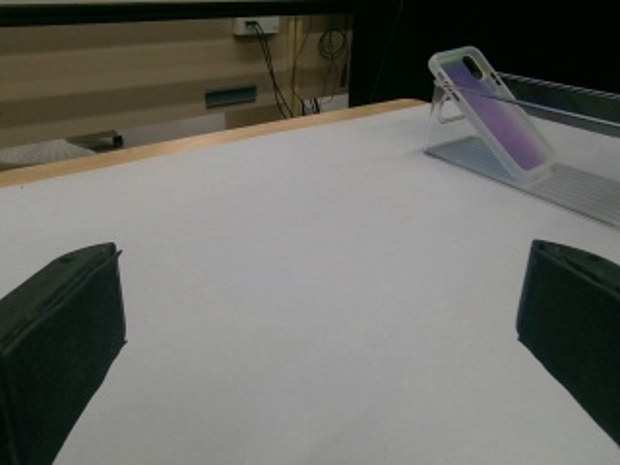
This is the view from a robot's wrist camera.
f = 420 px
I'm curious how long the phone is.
Roughly 6.1 inches at its longest.

